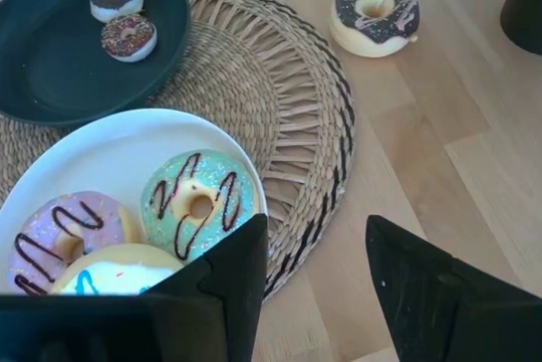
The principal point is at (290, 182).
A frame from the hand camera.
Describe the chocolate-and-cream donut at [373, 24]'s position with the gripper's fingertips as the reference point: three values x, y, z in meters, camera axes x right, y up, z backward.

0.063, 0.153, -0.172

